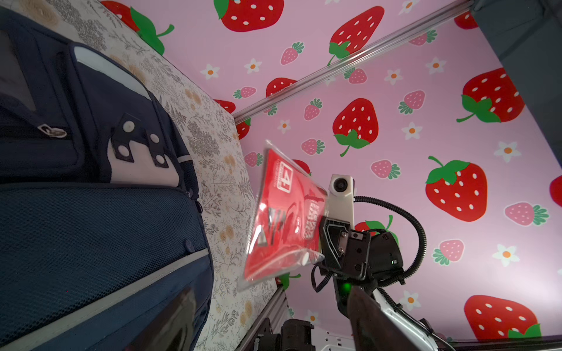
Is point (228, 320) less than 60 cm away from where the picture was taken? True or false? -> True
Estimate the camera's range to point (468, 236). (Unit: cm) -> 63.1
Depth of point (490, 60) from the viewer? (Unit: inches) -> 25.7
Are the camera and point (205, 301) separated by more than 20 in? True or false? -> False
